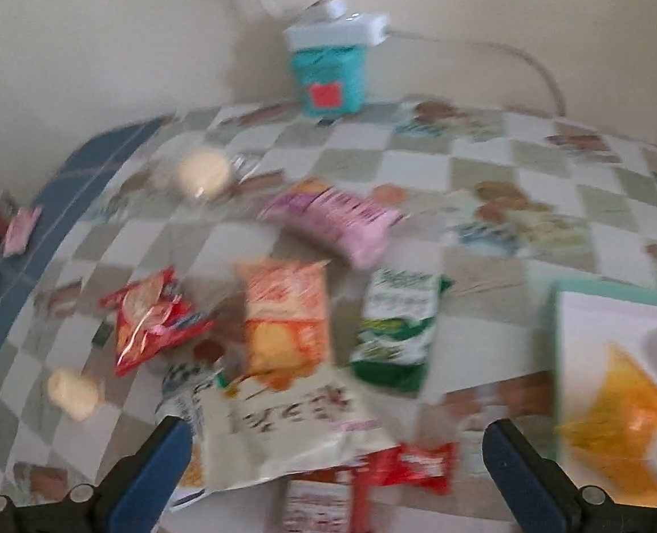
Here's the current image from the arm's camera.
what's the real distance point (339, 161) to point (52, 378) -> 33 centimetres
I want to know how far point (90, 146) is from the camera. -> 58 centimetres
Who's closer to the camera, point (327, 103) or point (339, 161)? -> point (339, 161)
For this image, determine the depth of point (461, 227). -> 27 centimetres
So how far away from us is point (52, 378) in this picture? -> 19 centimetres
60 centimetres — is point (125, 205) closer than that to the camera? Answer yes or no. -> yes
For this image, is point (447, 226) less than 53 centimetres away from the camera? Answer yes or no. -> yes
